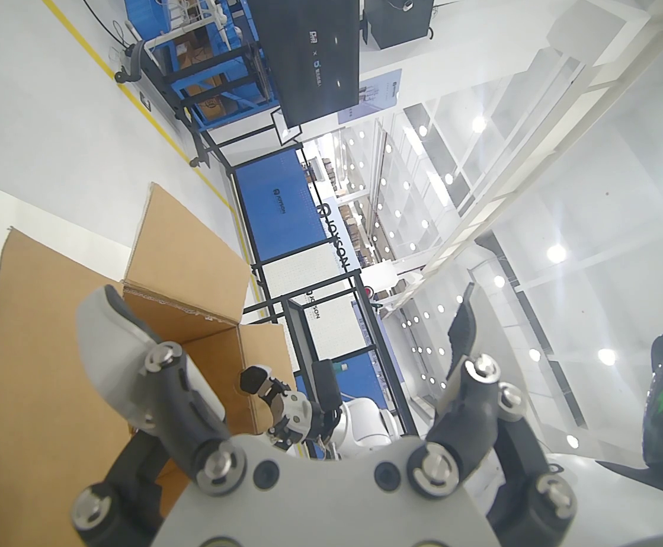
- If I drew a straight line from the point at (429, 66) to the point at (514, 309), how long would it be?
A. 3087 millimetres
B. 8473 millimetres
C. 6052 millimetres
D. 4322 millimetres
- D
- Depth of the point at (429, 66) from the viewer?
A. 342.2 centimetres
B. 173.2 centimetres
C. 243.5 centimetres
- A
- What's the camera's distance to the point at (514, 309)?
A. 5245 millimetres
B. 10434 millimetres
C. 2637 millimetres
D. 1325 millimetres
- A
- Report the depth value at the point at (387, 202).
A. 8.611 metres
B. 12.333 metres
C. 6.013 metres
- C
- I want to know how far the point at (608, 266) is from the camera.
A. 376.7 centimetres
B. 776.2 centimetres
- A
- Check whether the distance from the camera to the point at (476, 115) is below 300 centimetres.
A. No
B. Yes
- A
